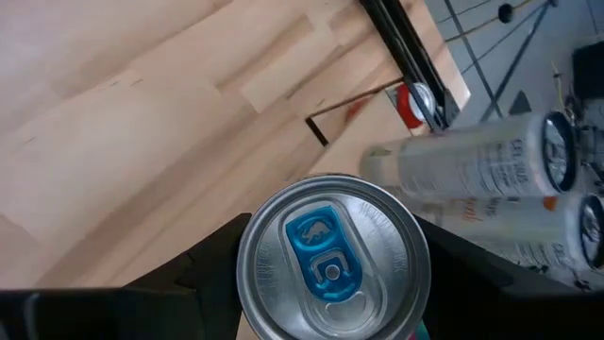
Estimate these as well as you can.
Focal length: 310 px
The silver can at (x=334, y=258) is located 30 mm from the end effector's fingertips.
